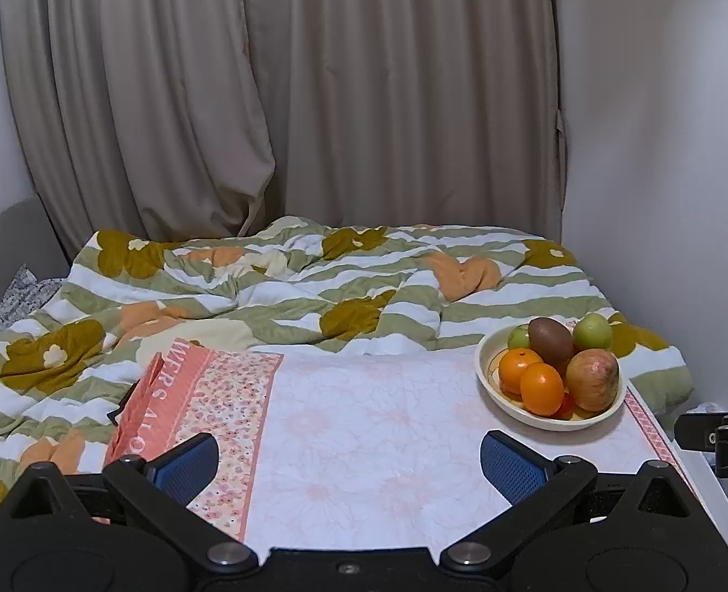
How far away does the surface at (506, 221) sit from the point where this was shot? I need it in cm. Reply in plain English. The surface at (506, 221) sits 165.7 centimetres from the camera.
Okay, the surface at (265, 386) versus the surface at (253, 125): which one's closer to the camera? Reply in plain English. When the surface at (265, 386) and the surface at (253, 125) are compared by distance to the camera, the closer is the surface at (265, 386).
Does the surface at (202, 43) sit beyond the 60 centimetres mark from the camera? yes
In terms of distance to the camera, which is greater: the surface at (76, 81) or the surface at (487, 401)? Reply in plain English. Between the surface at (76, 81) and the surface at (487, 401), the one lying at greater depth is the surface at (76, 81).
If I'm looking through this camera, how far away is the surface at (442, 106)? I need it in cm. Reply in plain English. Measured from the camera, the surface at (442, 106) is 139.8 centimetres away.
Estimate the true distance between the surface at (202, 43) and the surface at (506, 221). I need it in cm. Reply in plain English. The distance from the surface at (202, 43) to the surface at (506, 221) is 138.3 centimetres.
